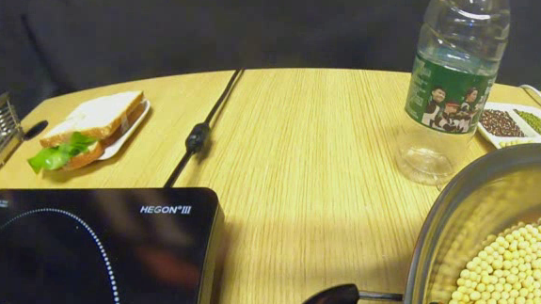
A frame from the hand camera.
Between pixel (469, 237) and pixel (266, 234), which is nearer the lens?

Pixel (469, 237).

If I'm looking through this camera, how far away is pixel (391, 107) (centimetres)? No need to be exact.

Somewhere near 34 cm.

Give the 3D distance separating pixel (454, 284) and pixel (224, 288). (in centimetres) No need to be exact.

Around 14 cm.

